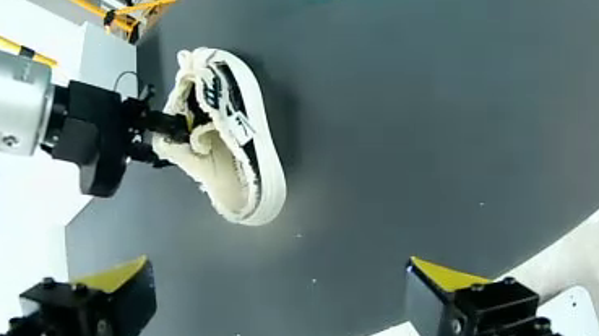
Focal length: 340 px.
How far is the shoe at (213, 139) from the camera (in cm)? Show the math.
Real size: about 13.4 cm
Edge pixels: (157, 155), (269, 125)
Size in pixels = sqrt((269 - 157)^2 + (155 - 125)^2) = 116 px
Distance from the camera = focal length * real size / size in pixels = 340 * 13.4 / 116 = 39.3 cm
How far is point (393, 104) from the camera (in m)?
0.330
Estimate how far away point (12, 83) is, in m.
0.233
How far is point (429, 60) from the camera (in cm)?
31.9
